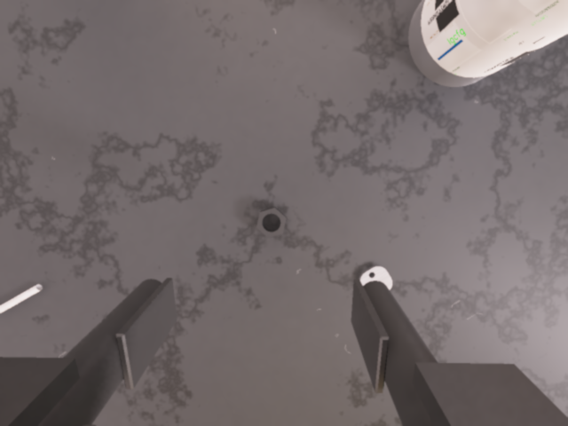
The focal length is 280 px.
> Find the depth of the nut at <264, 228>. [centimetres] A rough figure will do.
around 17 centimetres
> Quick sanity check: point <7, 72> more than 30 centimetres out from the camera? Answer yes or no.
no
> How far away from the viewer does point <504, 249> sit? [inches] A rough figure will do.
around 7 inches
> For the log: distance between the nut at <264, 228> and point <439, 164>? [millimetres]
around 114 millimetres
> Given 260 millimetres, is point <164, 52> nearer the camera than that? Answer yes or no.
yes
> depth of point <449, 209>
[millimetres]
around 172 millimetres
